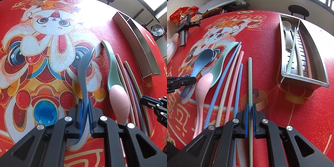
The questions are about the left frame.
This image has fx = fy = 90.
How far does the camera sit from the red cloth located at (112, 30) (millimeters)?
around 234 millimeters
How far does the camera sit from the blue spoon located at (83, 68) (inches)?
around 5 inches
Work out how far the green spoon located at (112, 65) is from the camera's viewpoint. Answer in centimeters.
around 16 centimeters
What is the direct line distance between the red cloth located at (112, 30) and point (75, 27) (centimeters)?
around 13 centimeters
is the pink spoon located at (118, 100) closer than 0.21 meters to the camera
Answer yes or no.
yes
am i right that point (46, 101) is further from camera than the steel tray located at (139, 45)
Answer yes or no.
no
